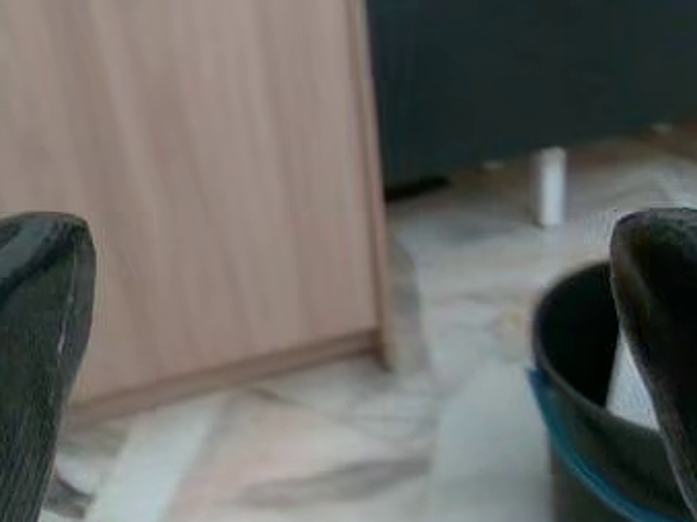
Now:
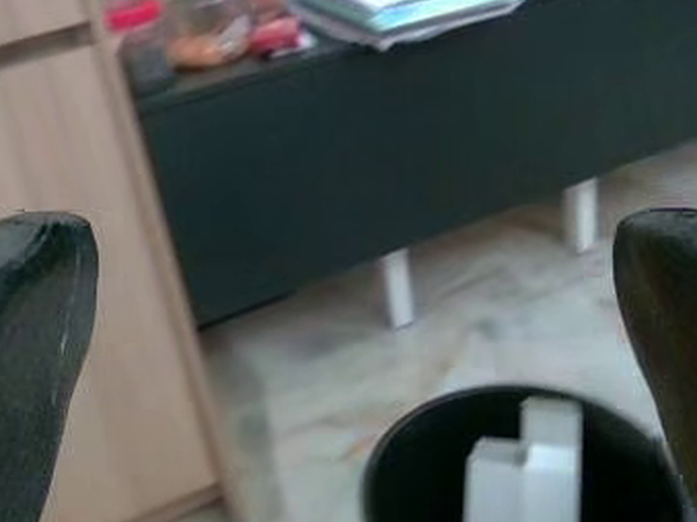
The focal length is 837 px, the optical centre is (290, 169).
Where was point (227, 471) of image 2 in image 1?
[385, 321]
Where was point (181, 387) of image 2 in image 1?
[362, 234]
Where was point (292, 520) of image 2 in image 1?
[437, 372]
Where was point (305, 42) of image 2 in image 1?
out of view
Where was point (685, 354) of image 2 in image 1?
on the gripper
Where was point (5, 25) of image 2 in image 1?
out of view
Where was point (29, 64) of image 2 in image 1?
out of view
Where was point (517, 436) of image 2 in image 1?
hidden
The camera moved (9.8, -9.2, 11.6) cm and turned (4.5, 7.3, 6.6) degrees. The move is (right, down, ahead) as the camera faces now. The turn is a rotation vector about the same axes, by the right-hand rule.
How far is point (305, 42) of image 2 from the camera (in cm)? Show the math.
In image 1: out of view, so can't triangulate
Depth ~ 116.2 cm
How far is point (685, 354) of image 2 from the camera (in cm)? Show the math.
In image 1: it moves with the camera, so can't triangulate
Depth ~ 8.7 cm
